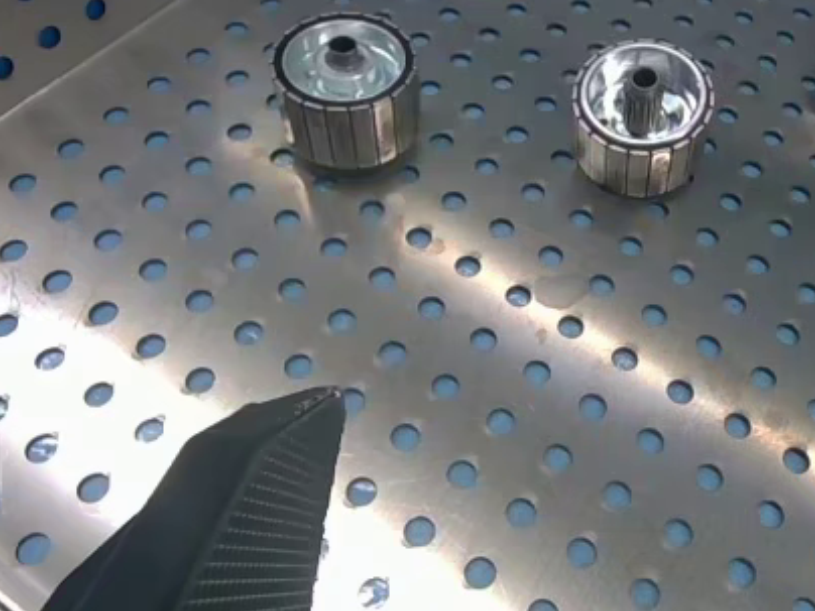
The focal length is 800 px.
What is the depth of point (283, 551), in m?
0.080
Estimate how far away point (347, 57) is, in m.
0.217
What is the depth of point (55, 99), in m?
0.239
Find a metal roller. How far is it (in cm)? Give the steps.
Location: (343, 67)
Edges: (346, 15), (346, 170)
Span in the image = 170 - 15 = 155 px
True span ~ 4.5 cm
Distance = focal length * true span / span in the image = 800 * 4.5 / 155 = 23.2 cm
